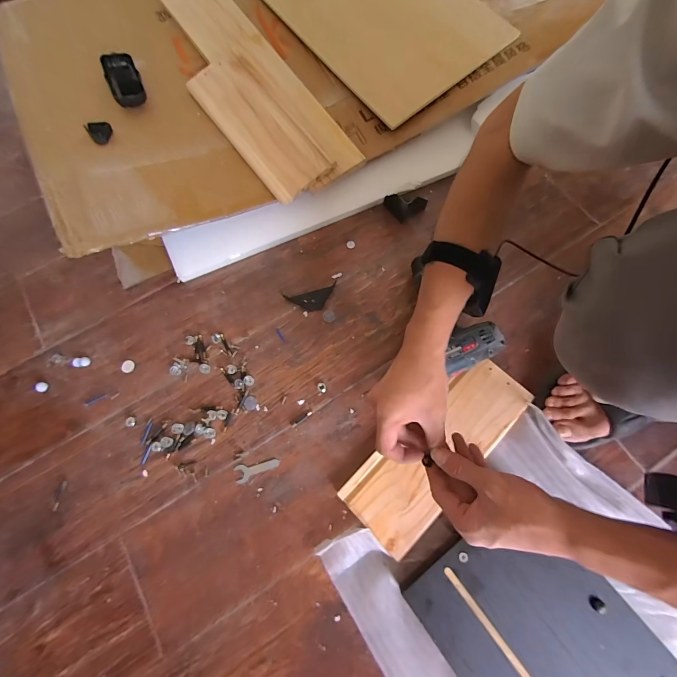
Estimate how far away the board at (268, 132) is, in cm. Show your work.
Edge pixels: (208, 65), (307, 187)
Physical size across the view ≈ 27.2 cm
Size in the image = √((307 - 208)² + (187 - 65)²) = 157 px
Focal length ≈ 320 px
Distance = focal length · physical size / size in the image = 320 · 27.2 / 157 = 55.4 cm
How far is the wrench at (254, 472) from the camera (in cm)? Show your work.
Edge pixels: (234, 470), (280, 461)
Physical size across the view ≈ 6.9 cm
Size in the image = √((280 - 234)² + (470 - 461)²) = 47 px
Distance = focal length · physical size / size in the image = 320 · 6.9 / 47 = 47.0 cm
